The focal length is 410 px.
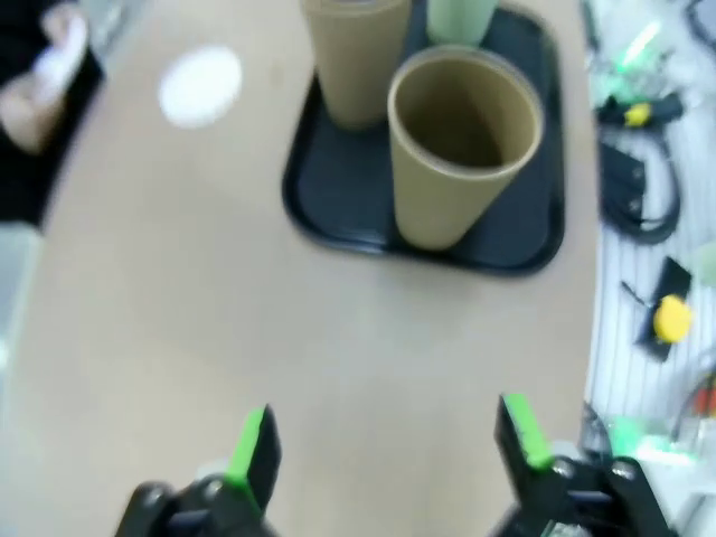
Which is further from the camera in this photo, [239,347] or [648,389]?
[648,389]

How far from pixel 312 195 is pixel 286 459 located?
23.4 cm

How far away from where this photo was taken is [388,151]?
37.5 cm

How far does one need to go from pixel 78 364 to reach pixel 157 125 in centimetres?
26.8

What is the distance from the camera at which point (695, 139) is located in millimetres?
540

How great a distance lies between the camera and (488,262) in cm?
34.9

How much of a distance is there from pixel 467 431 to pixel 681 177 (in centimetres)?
58.4

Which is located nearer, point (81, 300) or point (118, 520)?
point (118, 520)

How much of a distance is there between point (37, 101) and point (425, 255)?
0.491 metres

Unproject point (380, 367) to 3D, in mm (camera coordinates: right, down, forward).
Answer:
(20, 77, 335)

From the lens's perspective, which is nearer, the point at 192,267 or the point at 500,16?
the point at 192,267

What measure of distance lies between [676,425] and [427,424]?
38.3cm

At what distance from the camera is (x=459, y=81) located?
0.776 feet

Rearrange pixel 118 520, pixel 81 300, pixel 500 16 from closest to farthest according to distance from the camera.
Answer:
pixel 118 520 → pixel 81 300 → pixel 500 16

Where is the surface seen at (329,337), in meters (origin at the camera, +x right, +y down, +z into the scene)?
(-0.023, 0.053, 0.342)

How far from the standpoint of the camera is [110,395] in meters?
0.333

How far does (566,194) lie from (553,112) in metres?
0.095

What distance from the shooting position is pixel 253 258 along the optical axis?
359 millimetres

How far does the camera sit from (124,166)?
0.386m

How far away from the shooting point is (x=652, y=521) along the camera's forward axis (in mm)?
60

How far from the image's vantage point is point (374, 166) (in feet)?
1.219

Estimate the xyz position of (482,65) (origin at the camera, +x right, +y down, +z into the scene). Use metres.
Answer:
(0.076, -0.126, 0.216)

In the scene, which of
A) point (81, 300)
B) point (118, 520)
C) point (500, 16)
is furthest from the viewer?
point (500, 16)
